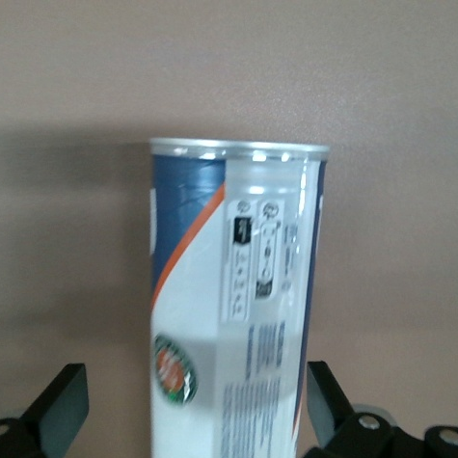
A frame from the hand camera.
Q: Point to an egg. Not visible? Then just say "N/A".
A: N/A
